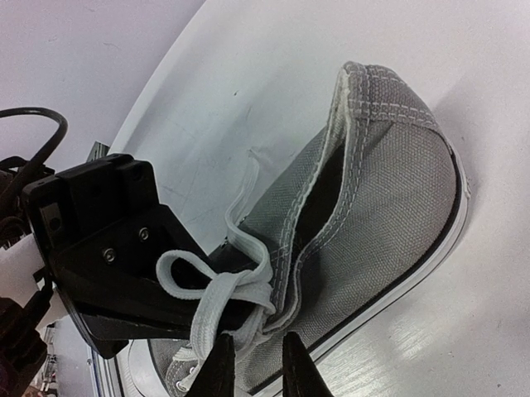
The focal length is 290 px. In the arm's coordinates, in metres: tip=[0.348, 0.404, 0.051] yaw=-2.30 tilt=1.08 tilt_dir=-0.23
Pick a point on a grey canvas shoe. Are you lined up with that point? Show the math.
Grey canvas shoe: at (363, 215)
Spot straight below the gripper: (333, 332)
Error right in the image ≈ 0.038 m
Error up in the image ≈ 0.042 m
Image right, in the arm's axes = (cos(yaw), sin(yaw)) = (cos(-2.30), sin(-2.30)) = (-0.666, -0.746)
Image up, in the arm's axes = (-sin(yaw), cos(yaw)) = (0.746, -0.666)
Move = error right × image right + error up × image up = 0.038 × (-0.666, -0.746) + 0.042 × (0.746, -0.666) = (0.006, -0.056) m
Goal = tip + move = (0.348, 0.404) + (0.006, -0.056) = (0.354, 0.348) m
Length of the move = √(0.006² + (-0.056)²) = 0.056 m
Lined up (within 0.02 m)? 0.056 ≥ 0.02, so no
